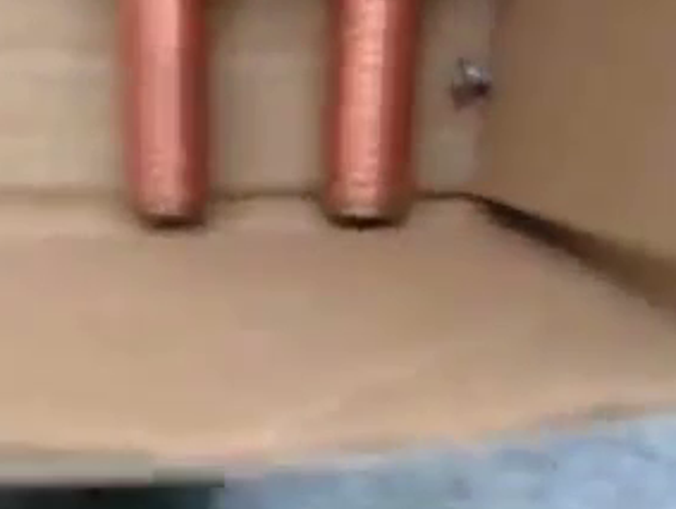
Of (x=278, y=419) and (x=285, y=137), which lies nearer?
(x=278, y=419)

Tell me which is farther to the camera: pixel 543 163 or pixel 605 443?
pixel 605 443

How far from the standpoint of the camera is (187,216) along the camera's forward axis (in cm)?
10.3

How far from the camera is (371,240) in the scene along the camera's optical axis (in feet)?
0.326

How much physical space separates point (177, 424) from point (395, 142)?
5.1cm

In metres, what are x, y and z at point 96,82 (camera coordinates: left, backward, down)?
(0.024, -0.109, -0.017)

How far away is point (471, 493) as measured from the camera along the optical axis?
117 millimetres

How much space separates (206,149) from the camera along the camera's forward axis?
10.3 cm

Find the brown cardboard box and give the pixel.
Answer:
(175, 335)

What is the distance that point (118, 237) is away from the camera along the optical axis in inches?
4.04

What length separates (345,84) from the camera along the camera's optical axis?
0.101 m

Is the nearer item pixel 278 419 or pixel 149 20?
pixel 278 419

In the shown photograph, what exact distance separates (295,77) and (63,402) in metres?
0.057

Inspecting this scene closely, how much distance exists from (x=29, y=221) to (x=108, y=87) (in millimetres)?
16

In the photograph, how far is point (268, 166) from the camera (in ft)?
0.361

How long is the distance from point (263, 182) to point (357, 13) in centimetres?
2.0

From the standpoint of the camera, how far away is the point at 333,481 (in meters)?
0.116

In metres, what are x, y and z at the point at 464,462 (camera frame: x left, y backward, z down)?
(-0.014, -0.116, 0.022)
